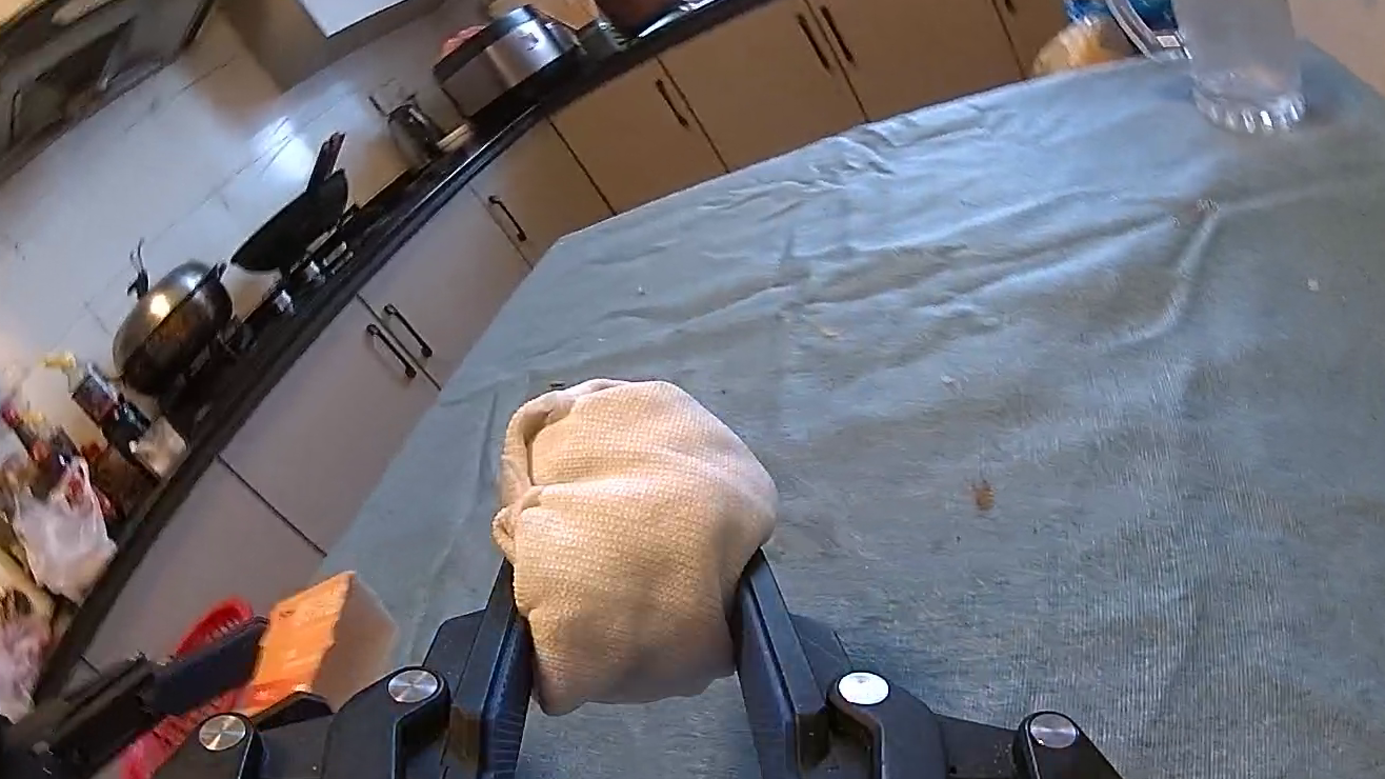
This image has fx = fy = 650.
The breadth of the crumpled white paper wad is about 49 millimetres.
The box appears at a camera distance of 165 millimetres.
